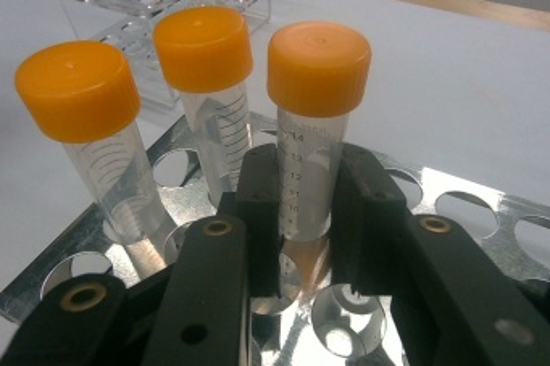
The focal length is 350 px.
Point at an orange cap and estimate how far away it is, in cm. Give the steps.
Location: (75, 84)
Edges: (28, 108), (130, 74)
Apparent size = sqrt((130 - 28)^2 + (108 - 74)^2) = 108 px
Real size: about 1.9 cm
Distance from the camera = focal length * real size / apparent size = 350 * 1.9 / 108 = 6.2 cm
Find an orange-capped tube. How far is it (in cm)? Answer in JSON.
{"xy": [200, 39], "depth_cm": 7.2}
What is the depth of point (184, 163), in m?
0.130
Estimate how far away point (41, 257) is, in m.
0.101
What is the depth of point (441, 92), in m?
0.272
